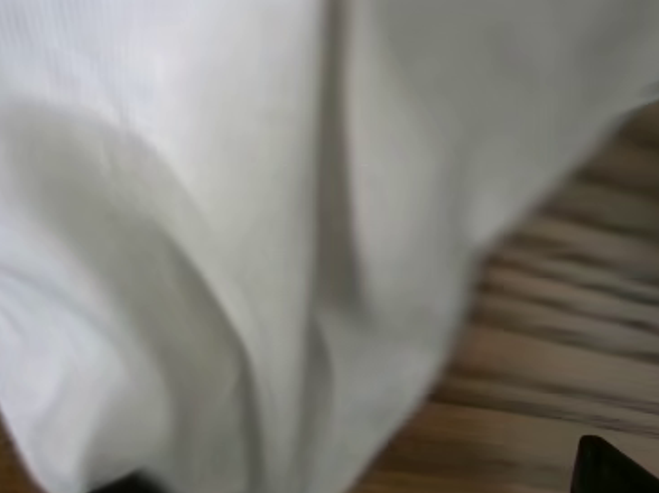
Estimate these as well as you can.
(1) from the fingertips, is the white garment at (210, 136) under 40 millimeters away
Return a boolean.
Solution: false
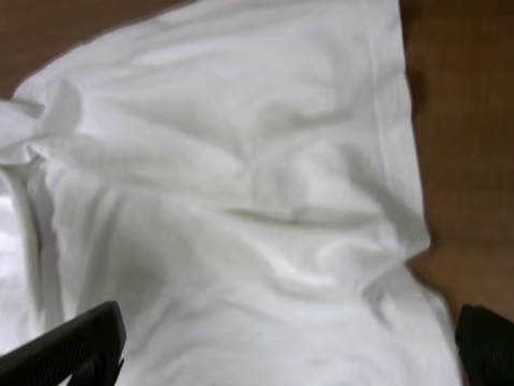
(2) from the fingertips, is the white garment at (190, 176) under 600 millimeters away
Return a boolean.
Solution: true
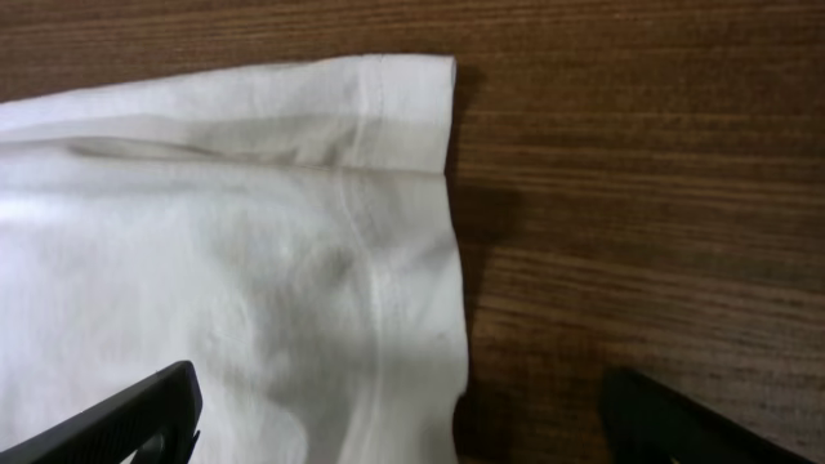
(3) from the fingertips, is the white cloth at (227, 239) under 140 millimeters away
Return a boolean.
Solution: true
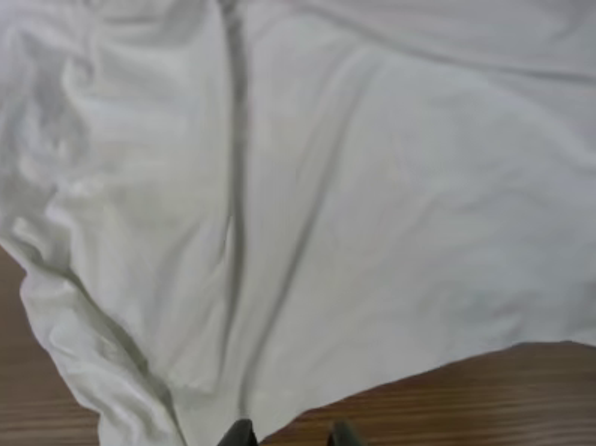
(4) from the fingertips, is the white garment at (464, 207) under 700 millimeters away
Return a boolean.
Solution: true
